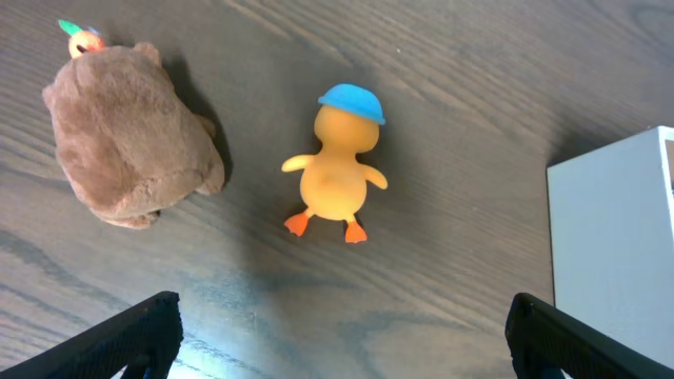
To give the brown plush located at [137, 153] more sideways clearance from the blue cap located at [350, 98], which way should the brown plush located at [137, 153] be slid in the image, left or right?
left

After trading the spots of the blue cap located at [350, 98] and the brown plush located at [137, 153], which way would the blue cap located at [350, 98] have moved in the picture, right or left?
left

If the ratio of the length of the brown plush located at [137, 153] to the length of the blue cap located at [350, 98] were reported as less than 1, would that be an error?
yes

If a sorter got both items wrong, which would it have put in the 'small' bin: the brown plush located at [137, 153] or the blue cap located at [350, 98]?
the brown plush

